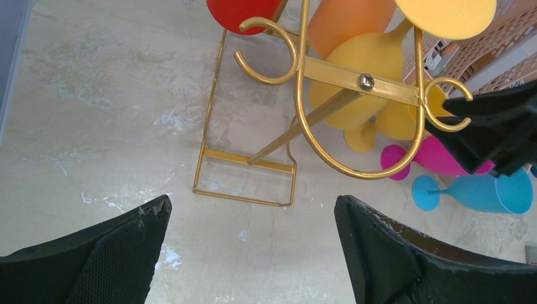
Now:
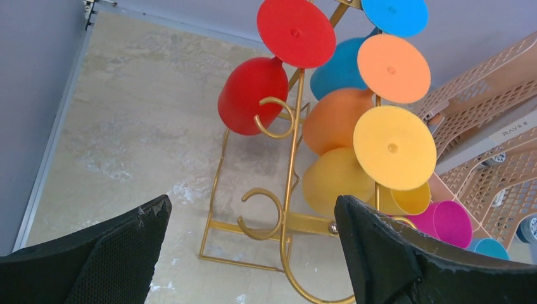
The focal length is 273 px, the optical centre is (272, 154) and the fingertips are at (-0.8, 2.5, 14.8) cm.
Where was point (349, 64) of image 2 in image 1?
out of view
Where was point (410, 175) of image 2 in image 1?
[464, 22]
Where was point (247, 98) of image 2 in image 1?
out of view
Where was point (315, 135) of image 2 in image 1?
[323, 31]
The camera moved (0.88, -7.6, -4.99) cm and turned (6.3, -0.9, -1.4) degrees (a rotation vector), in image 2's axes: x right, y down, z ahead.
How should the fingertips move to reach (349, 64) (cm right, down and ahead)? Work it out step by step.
Same point in image 1: out of view, so can't triangulate
Depth by eye: about 35.0 cm
Right of the camera = (x - centre x) * depth / focal length = (349 - 272) * 35.0 / 273 = 9.9 cm
Down from the camera = (y - centre y) * depth / focal length = (64 - 154) * 35.0 / 273 = -11.5 cm
From the fingertips = (right, down, depth) - fingertips = (9.9, -11.5, 35.0) - (-0.8, 2.5, 14.8) = (10.7, -14.0, 20.2) cm
Would closing now pinch that exact spot? no
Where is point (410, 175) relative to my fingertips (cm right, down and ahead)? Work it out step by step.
Same point in image 1: (464, 22)
Lens distortion: small
Corrected for the turn = (464, 22) rotated by (-6.3, 0.9, 1.4) degrees = (464, 61)
Disparity in y = 61 - 175 = -114 px
Pixels from centre = 61 - 154 = -93 px
Depth = (focal length * move down - pixels from centre * move ahead) / disparity = (273 * (-7.6) - (-93) * (-4.99)) / (-114) = (-2074.8 - 464.07) / (-114) = -2538.87 / (-114) = 22.3 cm
Right of the camera = (x - centre x) * depth / focal length = (410 - 272) * 22.3 / 273 = 11.3 cm
Down from the camera = (y - centre y) * depth / focal length = (175 - 154) * 22.3 / 273 = 1.7 cm
From the fingertips = (right, down, depth) - fingertips = (11.3, 1.7, 22.3) - (-0.8, 2.5, 14.8) = (12.1, -0.8, 7.5) cm
Would closing now pinch that exact spot? no
